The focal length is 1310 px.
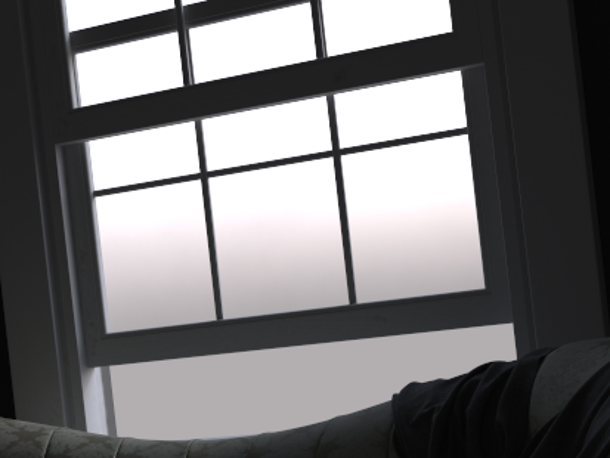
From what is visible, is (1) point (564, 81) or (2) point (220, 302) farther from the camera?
(2) point (220, 302)

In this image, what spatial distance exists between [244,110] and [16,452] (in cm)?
122

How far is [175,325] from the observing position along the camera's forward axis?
160 inches

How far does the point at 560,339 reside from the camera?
3584 millimetres

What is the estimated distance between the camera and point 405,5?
3.82 m

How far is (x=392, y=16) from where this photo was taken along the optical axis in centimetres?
383

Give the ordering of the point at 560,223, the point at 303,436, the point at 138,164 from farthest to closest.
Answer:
the point at 138,164 → the point at 560,223 → the point at 303,436

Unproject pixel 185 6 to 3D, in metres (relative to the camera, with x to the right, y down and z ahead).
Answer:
(-0.37, -0.67, 4.04)

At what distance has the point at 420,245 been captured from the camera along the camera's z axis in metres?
3.83

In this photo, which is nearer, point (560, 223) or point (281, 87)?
point (560, 223)

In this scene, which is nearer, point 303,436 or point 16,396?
point 303,436

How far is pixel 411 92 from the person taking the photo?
12.7 feet

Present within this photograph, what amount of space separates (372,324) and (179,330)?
62 cm

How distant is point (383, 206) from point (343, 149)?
205mm

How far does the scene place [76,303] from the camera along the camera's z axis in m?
4.13

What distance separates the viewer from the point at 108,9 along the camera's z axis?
4.13 m

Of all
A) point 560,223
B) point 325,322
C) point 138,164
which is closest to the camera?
point 560,223

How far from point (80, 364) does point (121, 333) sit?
0.17 metres

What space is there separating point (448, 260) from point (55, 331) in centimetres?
125

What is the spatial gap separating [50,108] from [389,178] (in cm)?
111

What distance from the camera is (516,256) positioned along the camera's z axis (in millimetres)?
3662

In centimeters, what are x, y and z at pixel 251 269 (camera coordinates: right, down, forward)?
(-16, 12, 400)

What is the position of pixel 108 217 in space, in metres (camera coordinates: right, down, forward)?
(-0.63, -0.04, 4.16)
